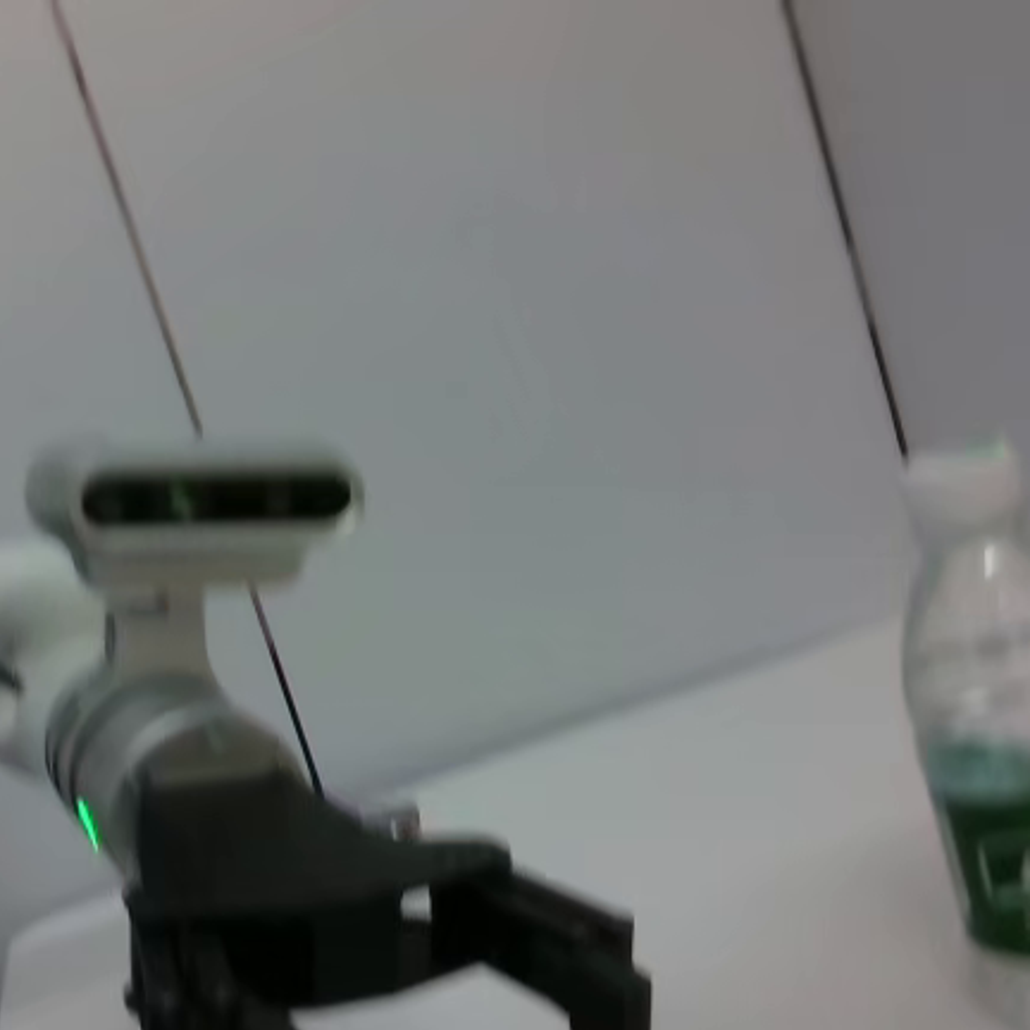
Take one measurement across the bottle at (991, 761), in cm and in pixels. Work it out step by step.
Actual size: about 17.3 cm
Endpoints: (991, 449), (991, 1007)
Apparent size = 1007 - 449 = 558 px
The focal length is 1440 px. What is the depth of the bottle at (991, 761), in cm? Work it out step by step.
Distance from the camera = focal length * actual size / apparent size = 1440 * 17.3 / 558 = 44.6 cm
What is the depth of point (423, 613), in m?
0.872
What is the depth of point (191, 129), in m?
0.808
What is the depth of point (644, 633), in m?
0.888
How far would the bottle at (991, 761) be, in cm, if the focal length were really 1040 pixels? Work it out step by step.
Distance from the camera = focal length * actual size / apparent size = 1040 * 17.3 / 558 = 32.2 cm
